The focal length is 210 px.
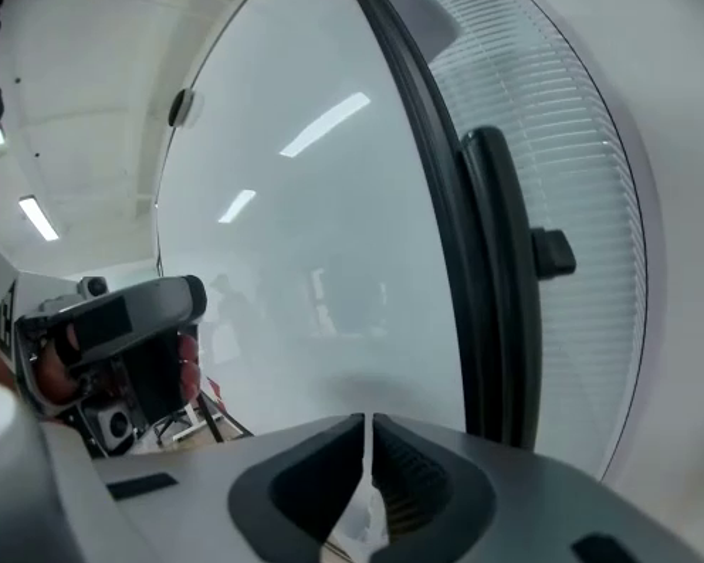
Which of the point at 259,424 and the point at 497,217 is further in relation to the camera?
the point at 259,424

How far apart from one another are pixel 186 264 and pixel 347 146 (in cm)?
55.2

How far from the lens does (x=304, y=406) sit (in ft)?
0.749

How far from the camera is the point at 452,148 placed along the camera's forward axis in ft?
0.293

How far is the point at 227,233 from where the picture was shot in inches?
11.43

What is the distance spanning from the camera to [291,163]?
0.602ft

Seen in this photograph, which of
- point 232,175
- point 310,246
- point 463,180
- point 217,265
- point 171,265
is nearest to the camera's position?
point 463,180

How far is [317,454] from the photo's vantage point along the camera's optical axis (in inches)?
2.43

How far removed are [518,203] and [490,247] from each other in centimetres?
2.6

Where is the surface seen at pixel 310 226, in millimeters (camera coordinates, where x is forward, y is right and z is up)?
(178, -35, 46)

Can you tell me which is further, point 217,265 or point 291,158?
point 217,265

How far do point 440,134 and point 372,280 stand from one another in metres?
0.094

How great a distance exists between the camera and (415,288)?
0.124 m

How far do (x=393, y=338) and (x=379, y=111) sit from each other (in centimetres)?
15.0

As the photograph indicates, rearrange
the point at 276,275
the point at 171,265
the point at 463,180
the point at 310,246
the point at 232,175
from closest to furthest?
the point at 463,180 → the point at 310,246 → the point at 276,275 → the point at 232,175 → the point at 171,265

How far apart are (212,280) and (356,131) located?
1.191 ft

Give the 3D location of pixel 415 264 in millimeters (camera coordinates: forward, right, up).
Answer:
(122, 37, 10)

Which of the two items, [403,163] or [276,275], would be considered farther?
[276,275]

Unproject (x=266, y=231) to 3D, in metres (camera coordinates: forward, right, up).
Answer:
(0.223, -0.091, 0.054)

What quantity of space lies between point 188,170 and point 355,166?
498 mm

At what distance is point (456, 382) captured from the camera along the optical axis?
4.43 inches

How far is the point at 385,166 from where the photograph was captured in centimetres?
12.6

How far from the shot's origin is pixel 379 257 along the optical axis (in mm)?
138
